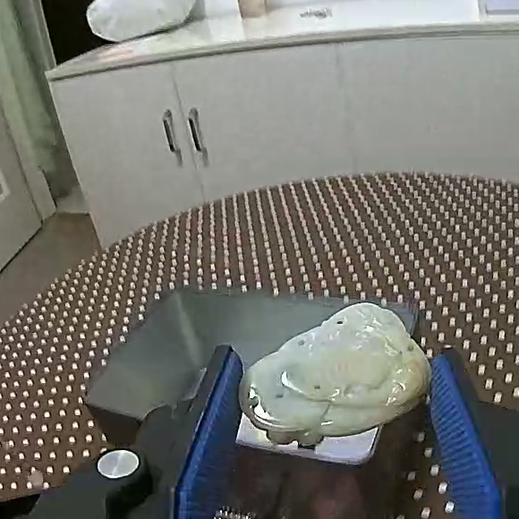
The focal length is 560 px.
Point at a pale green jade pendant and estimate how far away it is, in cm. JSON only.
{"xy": [336, 378], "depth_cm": 11.7}
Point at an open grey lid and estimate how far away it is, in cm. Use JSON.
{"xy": [193, 349], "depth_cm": 25.5}
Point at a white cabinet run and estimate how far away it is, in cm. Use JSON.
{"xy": [381, 97], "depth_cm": 100.8}
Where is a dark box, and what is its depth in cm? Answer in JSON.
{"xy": [327, 474], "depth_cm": 19.4}
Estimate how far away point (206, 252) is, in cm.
46.2
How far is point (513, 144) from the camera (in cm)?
97.5
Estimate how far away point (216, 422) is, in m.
0.09
